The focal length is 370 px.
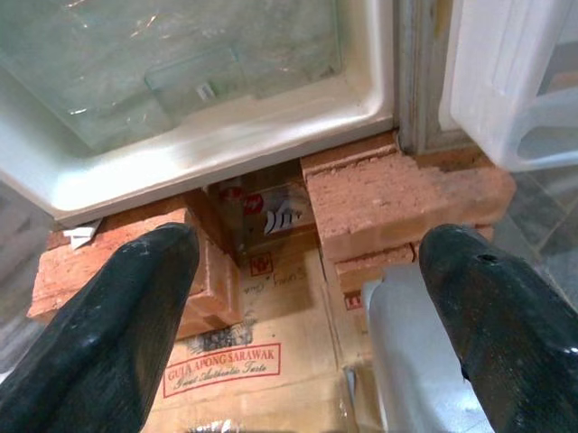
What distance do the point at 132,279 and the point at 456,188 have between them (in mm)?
336

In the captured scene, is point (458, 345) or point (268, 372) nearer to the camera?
point (458, 345)

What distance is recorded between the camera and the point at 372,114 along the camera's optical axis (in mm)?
376

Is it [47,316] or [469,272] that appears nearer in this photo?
[469,272]

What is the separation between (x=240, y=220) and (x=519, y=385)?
0.597 m

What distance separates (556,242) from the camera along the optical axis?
49.3 cm

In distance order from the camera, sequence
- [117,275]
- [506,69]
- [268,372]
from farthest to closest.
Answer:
1. [268,372]
2. [506,69]
3. [117,275]

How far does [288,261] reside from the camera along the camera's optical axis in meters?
0.569

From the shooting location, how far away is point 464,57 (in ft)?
0.844

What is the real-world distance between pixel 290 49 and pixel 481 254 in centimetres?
38.4

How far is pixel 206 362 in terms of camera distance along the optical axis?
0.511m

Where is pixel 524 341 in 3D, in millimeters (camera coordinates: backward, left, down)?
(-61, -39, 21)

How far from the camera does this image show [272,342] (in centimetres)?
50.5

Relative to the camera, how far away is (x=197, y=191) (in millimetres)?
515

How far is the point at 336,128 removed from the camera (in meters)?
0.386

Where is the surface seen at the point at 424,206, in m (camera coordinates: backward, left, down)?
(-0.346, -0.125, -0.009)

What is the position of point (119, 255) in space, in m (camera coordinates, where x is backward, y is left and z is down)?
(-0.075, 0.035, 0.008)

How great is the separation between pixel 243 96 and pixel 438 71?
0.237m

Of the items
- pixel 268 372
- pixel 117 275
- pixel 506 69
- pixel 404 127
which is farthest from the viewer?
pixel 268 372

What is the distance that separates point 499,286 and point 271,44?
0.393 m

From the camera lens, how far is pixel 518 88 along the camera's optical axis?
0.206m

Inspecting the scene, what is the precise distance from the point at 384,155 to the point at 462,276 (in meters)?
0.332

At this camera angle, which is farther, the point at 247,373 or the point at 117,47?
the point at 247,373
